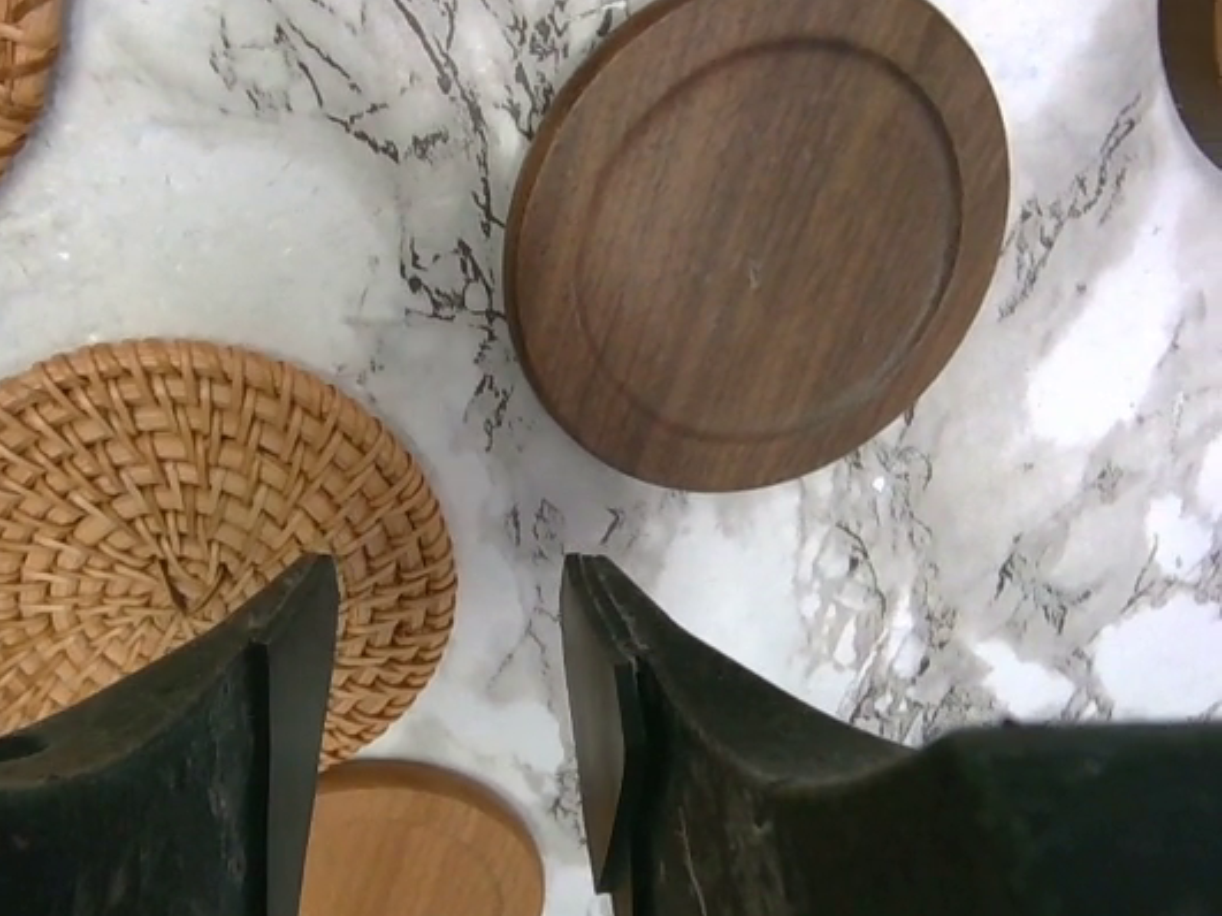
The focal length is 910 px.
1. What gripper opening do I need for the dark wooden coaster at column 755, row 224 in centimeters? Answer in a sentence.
The real-world width of the dark wooden coaster at column 755, row 224 is close to 8.8 cm.
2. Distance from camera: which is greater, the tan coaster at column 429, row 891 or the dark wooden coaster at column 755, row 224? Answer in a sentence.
Of the tan coaster at column 429, row 891 and the dark wooden coaster at column 755, row 224, the one sitting further away is the tan coaster.
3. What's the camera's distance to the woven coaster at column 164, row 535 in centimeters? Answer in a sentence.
From where the picture was taken, the woven coaster at column 164, row 535 is about 15.8 cm away.
